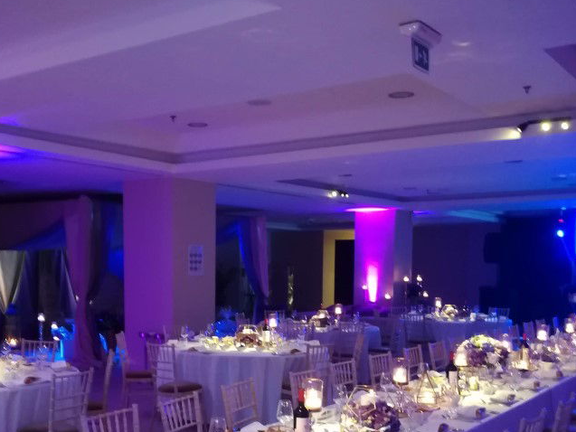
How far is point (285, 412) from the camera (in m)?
3.57
